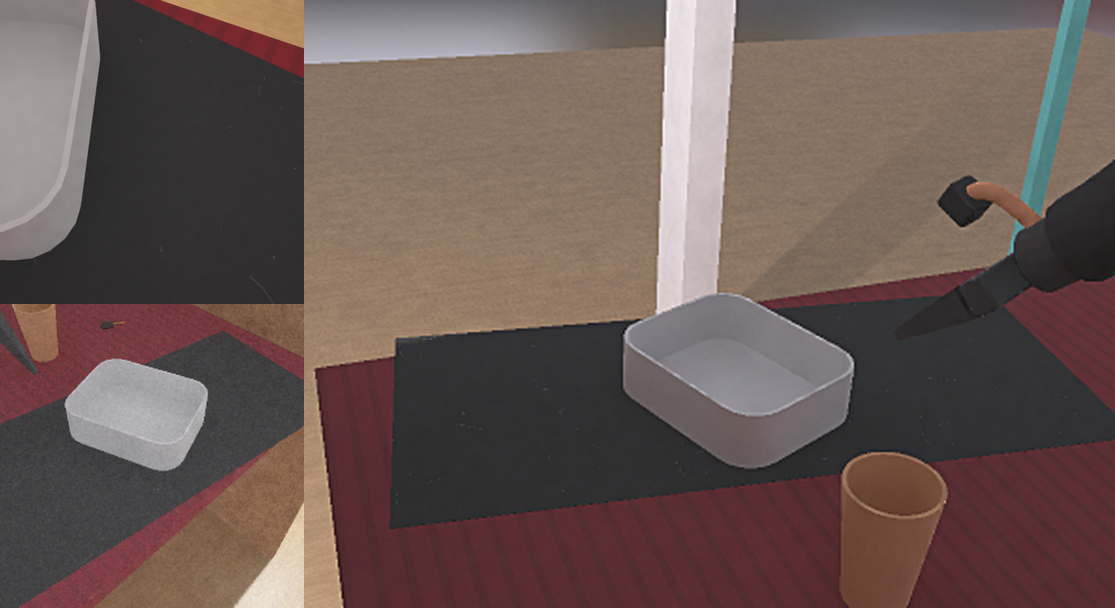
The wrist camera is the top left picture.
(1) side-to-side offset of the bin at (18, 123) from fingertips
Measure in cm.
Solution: Left by 8.9 cm
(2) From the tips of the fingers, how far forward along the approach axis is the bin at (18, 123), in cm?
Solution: 14.7 cm
